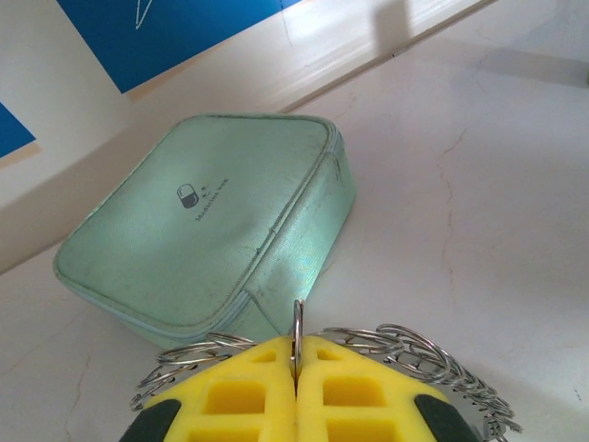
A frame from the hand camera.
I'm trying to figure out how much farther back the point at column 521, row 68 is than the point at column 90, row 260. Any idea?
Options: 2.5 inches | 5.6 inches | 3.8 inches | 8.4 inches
5.6 inches
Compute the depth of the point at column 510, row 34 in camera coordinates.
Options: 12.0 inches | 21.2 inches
21.2 inches
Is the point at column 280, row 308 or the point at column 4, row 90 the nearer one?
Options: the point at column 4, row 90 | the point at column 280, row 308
the point at column 280, row 308
